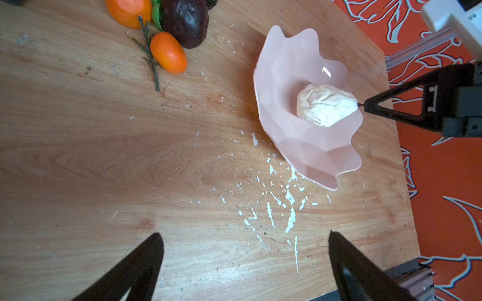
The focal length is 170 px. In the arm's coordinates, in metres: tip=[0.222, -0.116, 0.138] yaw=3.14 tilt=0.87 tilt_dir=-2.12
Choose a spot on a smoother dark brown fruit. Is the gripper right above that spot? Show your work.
Smoother dark brown fruit: at (186, 17)
Spot straight below the gripper: (187, 215)
Error right in the picture ≈ -0.028 m
Error up in the picture ≈ 0.203 m
Picture right, in the arm's axes = (cos(yaw), sin(yaw)) = (cos(3.14), sin(3.14)) = (-1.000, 0.002)
Picture up, in the arm's axes = (-sin(yaw), cos(yaw)) = (-0.002, -1.000)
Move = error right · picture right + error up · picture up = -0.028 · (-1.000, 0.002) + 0.203 · (-0.002, -1.000) = (0.028, -0.203) m
New position = tip + move = (0.222, -0.116) + (0.028, -0.203) = (0.250, -0.319) m
Distance to move = √(0.028² + (-0.203)²) = 0.205 m
Lined up (within 0.02 m)? 0.205 ≥ 0.02, so no
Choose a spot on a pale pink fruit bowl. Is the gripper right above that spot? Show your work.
Pale pink fruit bowl: at (317, 148)
Spot straight below the gripper: (187, 215)
Error right in the picture ≈ 0.224 m
Error up in the picture ≈ 0.094 m
Picture right, in the arm's axes = (cos(yaw), sin(yaw)) = (cos(3.14), sin(3.14)) = (-1.000, 0.002)
Picture up, in the arm's axes = (-sin(yaw), cos(yaw)) = (-0.002, -1.000)
Move = error right · picture right + error up · picture up = 0.224 · (-1.000, 0.002) + 0.094 · (-0.002, -1.000) = (-0.224, -0.094) m
New position = tip + move = (0.222, -0.116) + (-0.224, -0.094) = (-0.002, -0.210) m
Distance to move = √((-0.224)² + (-0.094)²) = 0.243 m
Lined up (within 0.02 m)? 0.243 ≥ 0.02, so no
